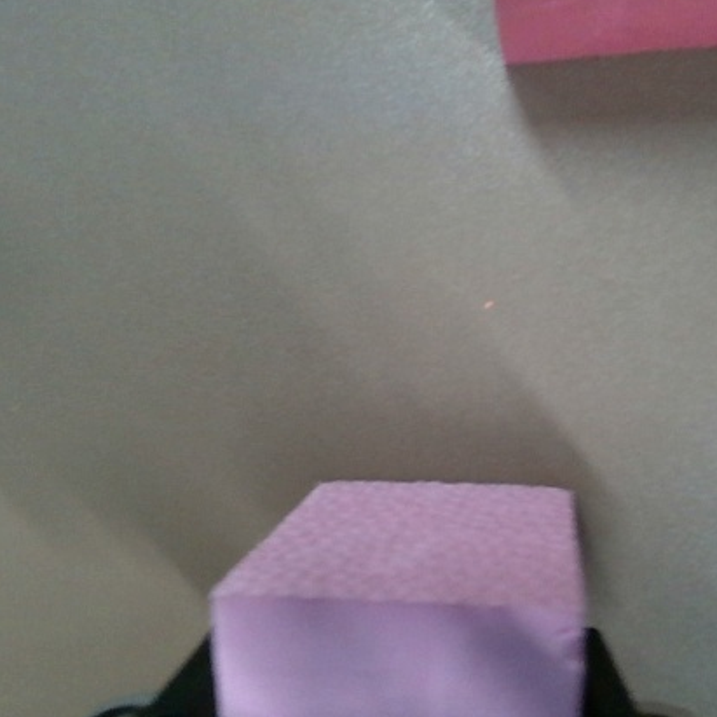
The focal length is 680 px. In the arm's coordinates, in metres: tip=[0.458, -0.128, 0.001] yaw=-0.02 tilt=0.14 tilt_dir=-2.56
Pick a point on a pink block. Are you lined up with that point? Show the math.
Pink block: at (403, 665)
Going straight down, the gripper lands at: (413, 655)
Gap right in the image: about 0.009 m
Gap up in the image: about 0.033 m
Image right, in the arm's axes = (cos(yaw), sin(yaw)) = (cos(-0.02), sin(-0.02)) = (1.000, -0.020)
Image up, in the arm's axes = (-sin(yaw), cos(yaw)) = (0.020, 1.000)
Move = gap right * image right + gap up * image up = 0.009 * (1.000, -0.020) + 0.033 * (0.020, 1.000) = (0.010, 0.033) m
Target = tip + move = (0.458, -0.128) + (0.010, 0.033) = (0.468, -0.095) m
Distance to move = sqrt(0.010^2 + 0.033^2) = 0.034 m
Lined up (within 0.02 m)? 0.034 >= 0.02, so no
